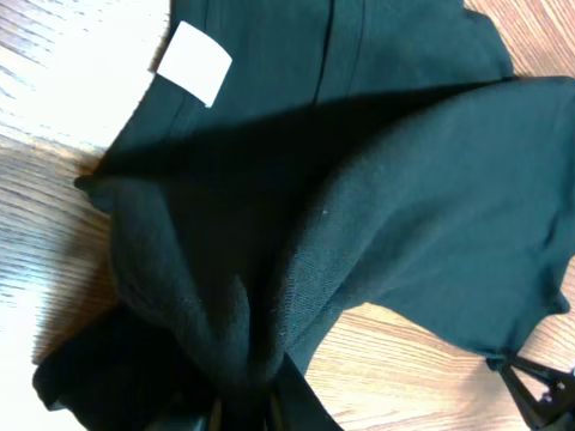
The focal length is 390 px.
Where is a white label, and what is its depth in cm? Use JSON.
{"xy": [194, 65], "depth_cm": 18.9}
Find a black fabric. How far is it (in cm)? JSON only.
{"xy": [458, 169], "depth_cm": 30.5}
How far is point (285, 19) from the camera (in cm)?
20.7
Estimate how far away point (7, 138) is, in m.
0.16
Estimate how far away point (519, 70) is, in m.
0.32
